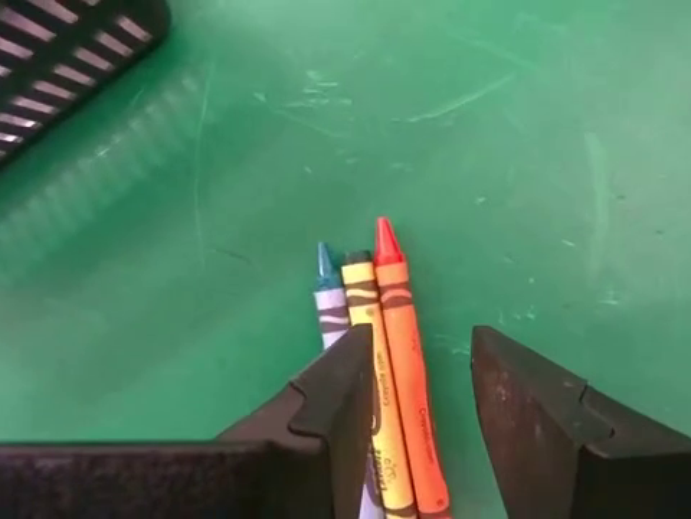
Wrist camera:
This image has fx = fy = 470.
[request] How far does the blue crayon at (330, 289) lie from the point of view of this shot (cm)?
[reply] 12.7 cm
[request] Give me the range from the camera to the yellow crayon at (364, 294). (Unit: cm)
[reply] 12.3 cm
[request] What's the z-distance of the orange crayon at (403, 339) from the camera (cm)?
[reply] 12.2 cm
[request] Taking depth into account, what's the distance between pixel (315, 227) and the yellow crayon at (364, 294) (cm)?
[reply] 2.6 cm
